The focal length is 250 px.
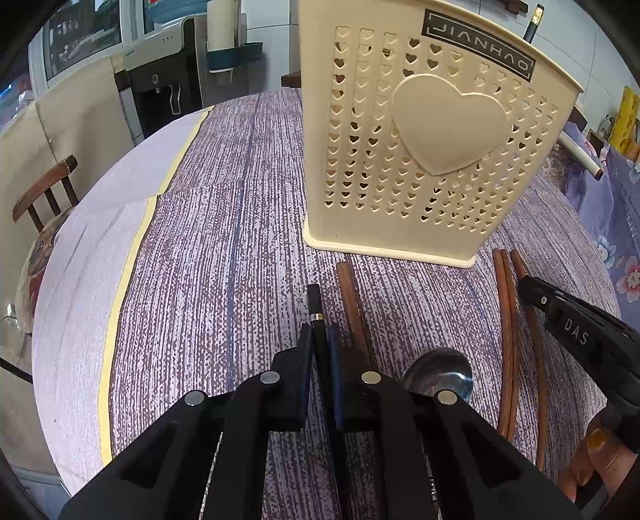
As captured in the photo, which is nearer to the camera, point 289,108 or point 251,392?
point 251,392

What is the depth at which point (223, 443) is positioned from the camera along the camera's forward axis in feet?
0.15

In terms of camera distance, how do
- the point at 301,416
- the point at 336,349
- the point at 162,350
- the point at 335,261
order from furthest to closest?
the point at 335,261 > the point at 162,350 > the point at 336,349 > the point at 301,416

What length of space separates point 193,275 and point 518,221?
1.020ft

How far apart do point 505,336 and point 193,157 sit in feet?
1.12

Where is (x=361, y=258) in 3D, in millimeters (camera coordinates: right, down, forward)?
(27, -7, 161)

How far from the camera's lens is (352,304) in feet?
0.45

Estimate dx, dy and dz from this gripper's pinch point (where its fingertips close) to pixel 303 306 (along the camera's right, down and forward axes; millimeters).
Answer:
(-9, -13, 8)

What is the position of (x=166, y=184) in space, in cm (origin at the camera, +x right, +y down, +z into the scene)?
(-15.9, -8.7, 20.6)

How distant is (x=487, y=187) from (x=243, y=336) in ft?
0.52

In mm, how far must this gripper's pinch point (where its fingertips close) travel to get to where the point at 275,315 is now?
27

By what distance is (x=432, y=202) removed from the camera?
4.80 inches

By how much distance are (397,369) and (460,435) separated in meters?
0.07

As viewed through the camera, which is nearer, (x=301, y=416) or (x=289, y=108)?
(x=301, y=416)

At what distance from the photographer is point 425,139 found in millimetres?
91

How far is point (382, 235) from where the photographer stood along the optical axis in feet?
0.49

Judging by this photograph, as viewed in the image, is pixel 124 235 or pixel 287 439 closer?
pixel 287 439

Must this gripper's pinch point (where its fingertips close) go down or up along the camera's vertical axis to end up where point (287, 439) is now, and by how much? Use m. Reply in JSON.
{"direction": "down", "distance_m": 0.047}

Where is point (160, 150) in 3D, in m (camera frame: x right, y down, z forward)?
(-0.220, -0.162, 0.255)

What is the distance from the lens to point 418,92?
7.3cm

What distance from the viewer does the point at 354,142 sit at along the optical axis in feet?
0.33

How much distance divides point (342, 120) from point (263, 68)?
2.671 ft

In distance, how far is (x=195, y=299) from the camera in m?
0.14

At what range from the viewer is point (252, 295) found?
0.461 feet

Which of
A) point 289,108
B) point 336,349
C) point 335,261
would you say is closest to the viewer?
point 336,349

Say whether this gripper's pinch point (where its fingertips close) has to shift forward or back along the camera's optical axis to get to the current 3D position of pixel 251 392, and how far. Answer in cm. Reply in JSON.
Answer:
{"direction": "back", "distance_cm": 6.4}

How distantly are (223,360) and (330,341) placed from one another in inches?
2.41
